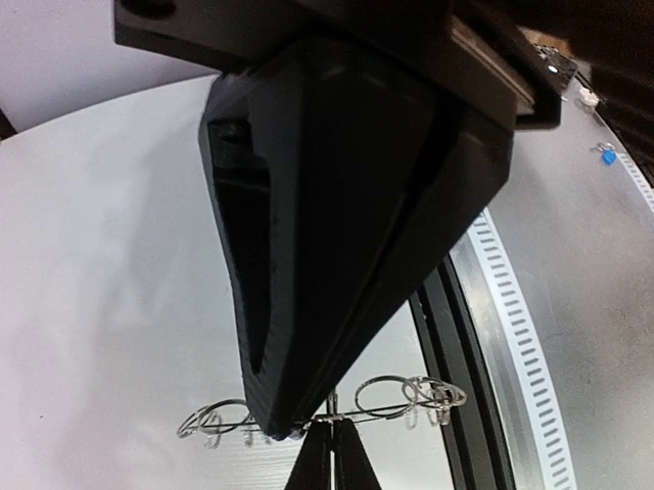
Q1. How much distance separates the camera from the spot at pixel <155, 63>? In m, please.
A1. approximately 0.538 m

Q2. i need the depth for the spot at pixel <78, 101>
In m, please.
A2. approximately 0.554 m

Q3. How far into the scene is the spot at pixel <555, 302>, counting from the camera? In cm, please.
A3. approximately 32.3 cm

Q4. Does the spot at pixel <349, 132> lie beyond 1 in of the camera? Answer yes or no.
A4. yes

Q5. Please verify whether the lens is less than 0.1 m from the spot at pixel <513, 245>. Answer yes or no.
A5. no

